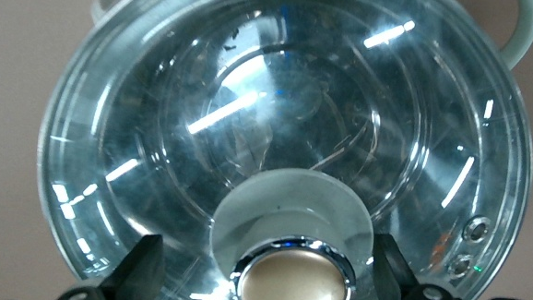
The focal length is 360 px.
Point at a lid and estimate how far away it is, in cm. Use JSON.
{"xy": [369, 31], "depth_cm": 17.8}
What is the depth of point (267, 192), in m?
0.143
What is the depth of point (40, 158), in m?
0.167
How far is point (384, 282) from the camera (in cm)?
13.0
